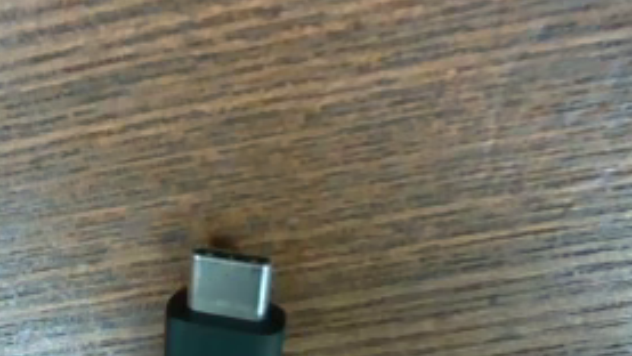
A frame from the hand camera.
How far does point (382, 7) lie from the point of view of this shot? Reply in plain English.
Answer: The z-distance from the camera to point (382, 7) is 67 mm.
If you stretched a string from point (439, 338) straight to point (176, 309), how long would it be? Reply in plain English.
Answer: As the crow flies, point (439, 338) to point (176, 309) is 29 mm.
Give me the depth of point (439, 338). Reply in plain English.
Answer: Point (439, 338) appears at a camera distance of 82 mm.
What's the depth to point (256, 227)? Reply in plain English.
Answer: The distance between the lens and point (256, 227) is 75 mm.
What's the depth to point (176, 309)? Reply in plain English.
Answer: Seen from the camera, point (176, 309) lies at a depth of 75 mm.
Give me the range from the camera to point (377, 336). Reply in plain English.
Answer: Along the camera's viewing axis, point (377, 336) is 81 mm out.
